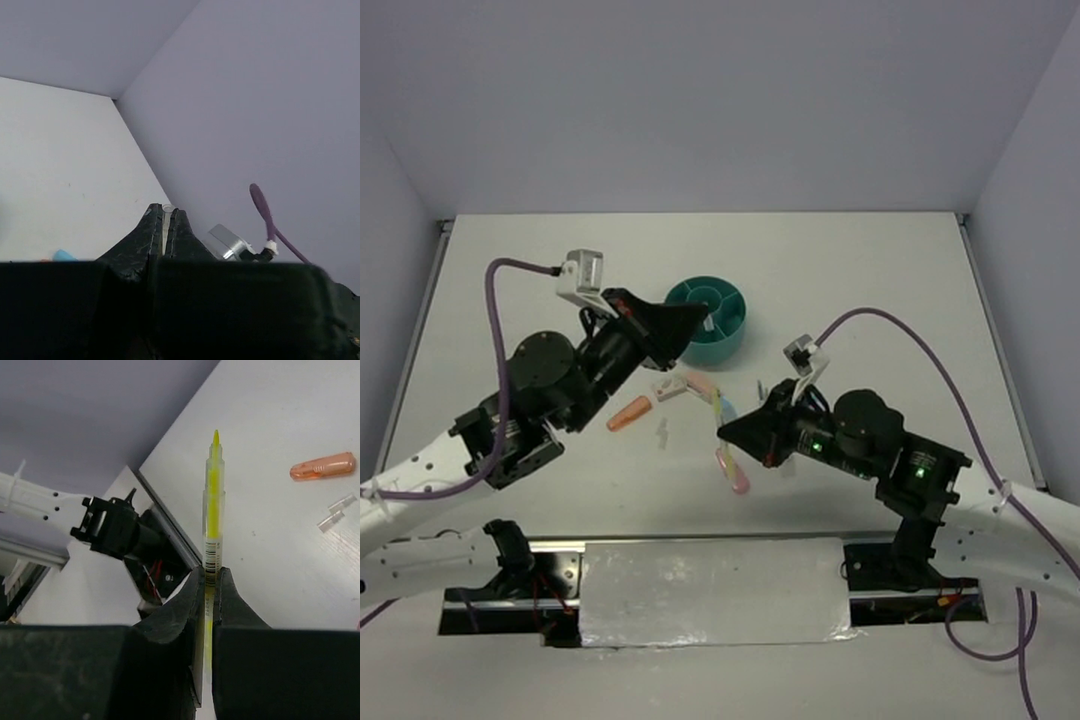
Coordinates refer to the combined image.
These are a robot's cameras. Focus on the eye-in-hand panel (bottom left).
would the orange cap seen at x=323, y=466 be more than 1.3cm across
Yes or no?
yes
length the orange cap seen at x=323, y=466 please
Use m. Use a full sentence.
The longest measurement of the orange cap seen at x=323, y=466 is around 0.085m.
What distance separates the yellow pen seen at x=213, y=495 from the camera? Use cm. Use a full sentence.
Seen from the camera, the yellow pen seen at x=213, y=495 lies at a depth of 12.7cm.
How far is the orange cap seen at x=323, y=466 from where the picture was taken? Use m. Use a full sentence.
The distance between the lens and the orange cap seen at x=323, y=466 is 0.377m.
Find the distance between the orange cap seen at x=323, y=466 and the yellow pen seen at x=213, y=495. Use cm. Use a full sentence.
The Euclidean distance from the orange cap seen at x=323, y=466 to the yellow pen seen at x=213, y=495 measures 29.3cm.
